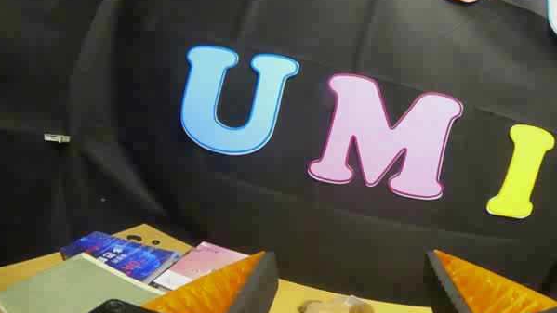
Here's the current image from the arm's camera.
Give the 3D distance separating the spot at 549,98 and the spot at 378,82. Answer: About 0.499 m.
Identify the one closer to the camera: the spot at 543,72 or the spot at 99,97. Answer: The spot at 543,72.
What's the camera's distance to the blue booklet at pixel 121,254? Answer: About 0.640 m.
